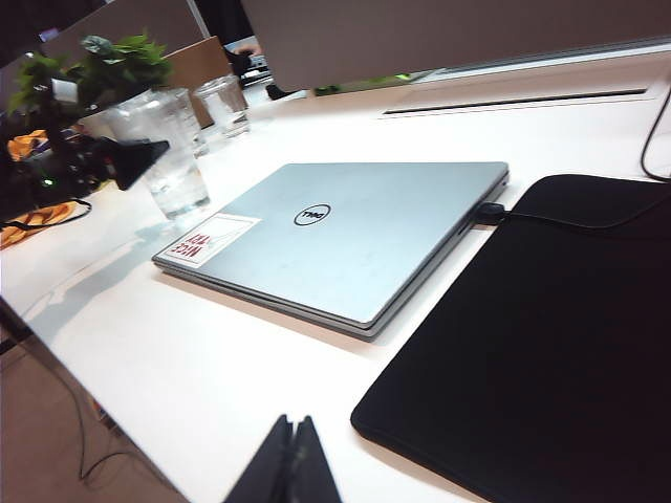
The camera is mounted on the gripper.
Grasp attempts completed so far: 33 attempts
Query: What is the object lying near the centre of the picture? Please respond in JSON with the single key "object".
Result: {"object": "closed laptop"}
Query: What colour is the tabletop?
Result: The tabletop is white.
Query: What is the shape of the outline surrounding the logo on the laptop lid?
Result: A circle
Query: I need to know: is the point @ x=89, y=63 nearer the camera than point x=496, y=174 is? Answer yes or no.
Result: no
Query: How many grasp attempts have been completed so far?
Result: 33 attempts
